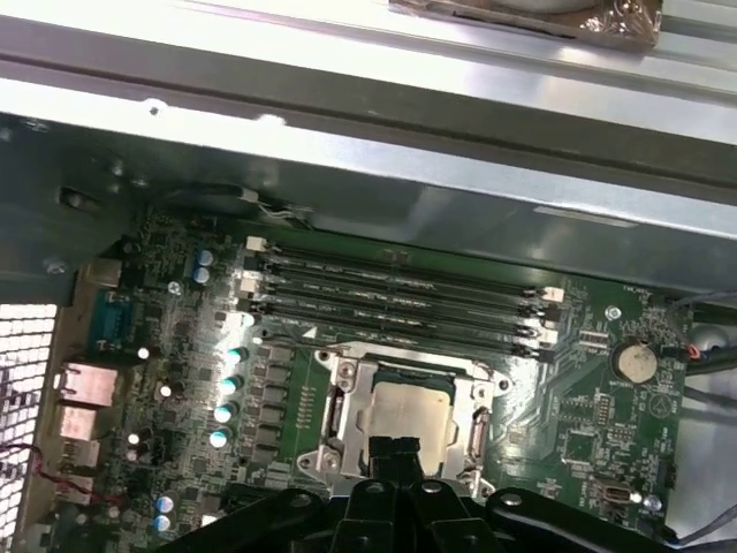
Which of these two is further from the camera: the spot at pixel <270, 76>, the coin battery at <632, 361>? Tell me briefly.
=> The coin battery at <632, 361> is the farther one.
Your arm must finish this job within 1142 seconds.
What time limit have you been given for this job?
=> I have been given 1142 seconds to finish.
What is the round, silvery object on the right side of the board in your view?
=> A coin battery
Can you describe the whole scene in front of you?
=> I am looking down into an open metal computer case with a green circuit board inside. The board has a processor in a metal socket frame, a row of long memory slots and a round battery, with ports along the left side. My black gripper reaches in from the bottom of the view.
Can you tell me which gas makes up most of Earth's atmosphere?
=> Nitrogen
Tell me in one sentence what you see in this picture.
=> A black gripper is held over a green computer board inside an open metal case.
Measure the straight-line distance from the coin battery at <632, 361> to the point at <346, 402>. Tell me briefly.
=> Estimated: 14.8 cm.
